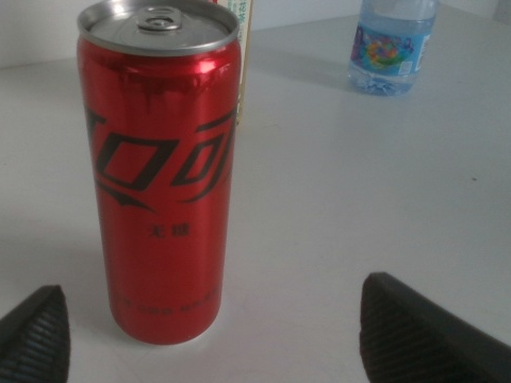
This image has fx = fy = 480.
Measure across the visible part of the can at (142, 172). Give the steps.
Physical size ≈ 5.1 cm
Edge pixels: (93, 172), (230, 172)
Size in the image = 230 - 93 = 137 px
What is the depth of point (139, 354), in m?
0.229
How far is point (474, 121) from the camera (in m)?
0.443
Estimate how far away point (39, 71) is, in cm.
50.2
